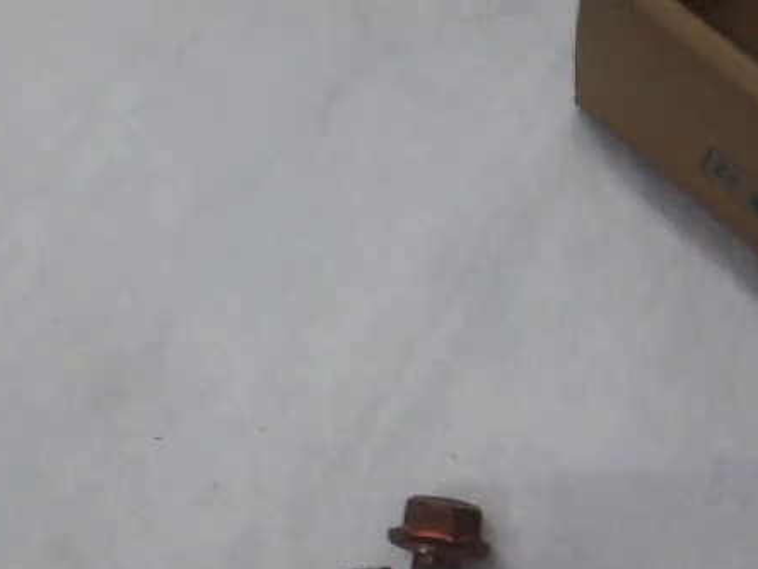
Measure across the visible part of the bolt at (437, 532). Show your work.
Physical size ≈ 1.8 cm
Edges: (390, 532), (480, 532)
Apparent size = 480 - 390 = 90 px
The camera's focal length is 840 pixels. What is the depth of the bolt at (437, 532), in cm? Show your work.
Distance from the camera = focal length · physical size / apparent size = 840 · 1.8 / 90 = 16.8 cm
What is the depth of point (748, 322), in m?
0.17
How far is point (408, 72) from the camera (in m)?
0.19
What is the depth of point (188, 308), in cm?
19.2
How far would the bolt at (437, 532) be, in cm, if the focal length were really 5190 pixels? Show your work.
Distance from the camera = focal length · physical size / apparent size = 5190 · 1.8 / 90 = 103.8 cm
